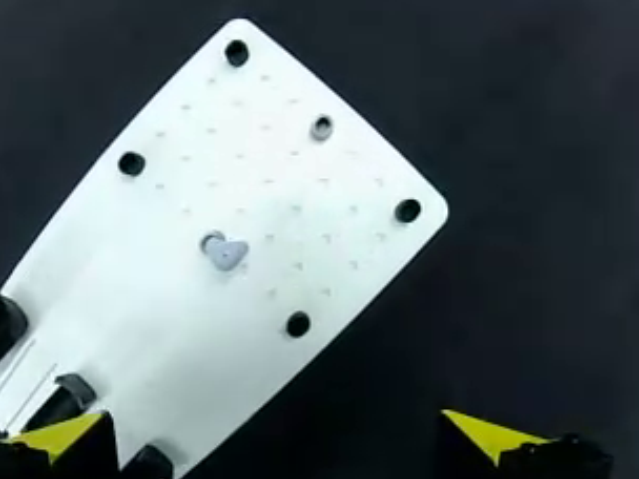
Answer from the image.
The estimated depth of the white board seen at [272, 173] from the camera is 22.5 cm.
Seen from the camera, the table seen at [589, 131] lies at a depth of 24.1 cm.
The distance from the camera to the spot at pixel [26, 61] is 22.2 cm.
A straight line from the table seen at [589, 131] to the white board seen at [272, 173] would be 20.1 cm long.
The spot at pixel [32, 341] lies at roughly 22.0 cm from the camera.
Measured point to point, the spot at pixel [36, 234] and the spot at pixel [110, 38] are 12.5 cm apart.
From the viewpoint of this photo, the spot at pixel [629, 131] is 24.3 cm away.
